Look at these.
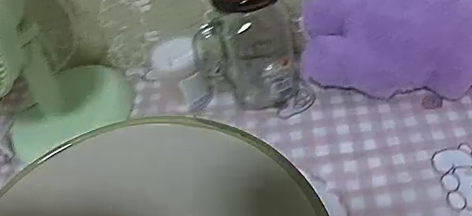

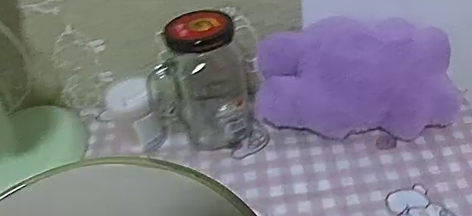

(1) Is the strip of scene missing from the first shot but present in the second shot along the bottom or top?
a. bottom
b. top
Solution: b
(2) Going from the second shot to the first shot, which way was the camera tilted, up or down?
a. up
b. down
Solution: b
